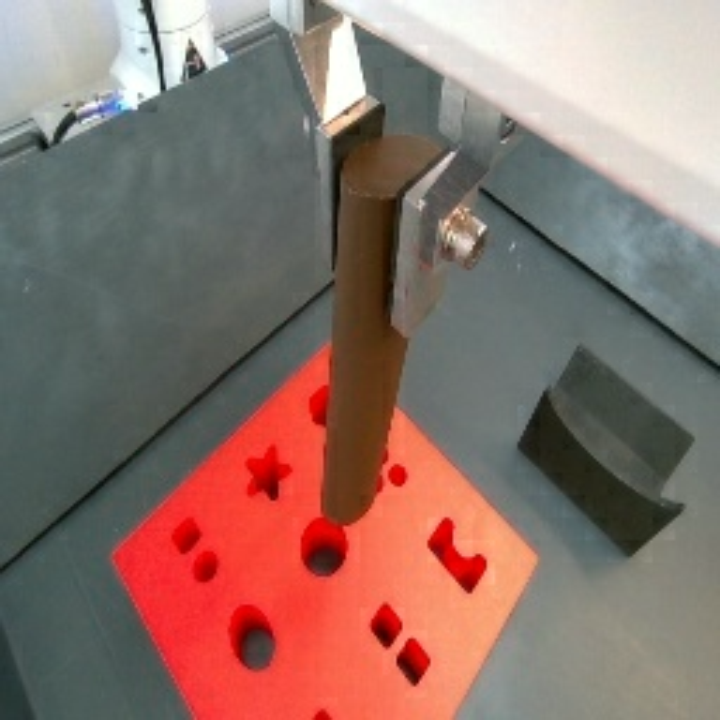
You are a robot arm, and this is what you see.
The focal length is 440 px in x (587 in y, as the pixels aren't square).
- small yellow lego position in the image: Not in this picture.
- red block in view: True.
